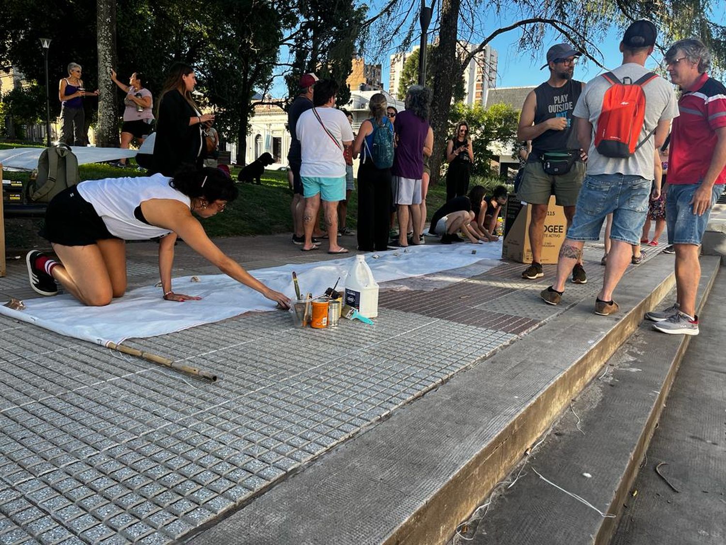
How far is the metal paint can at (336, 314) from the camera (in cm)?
331.4
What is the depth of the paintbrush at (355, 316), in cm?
346.7
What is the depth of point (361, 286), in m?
3.50
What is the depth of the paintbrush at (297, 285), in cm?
335.7
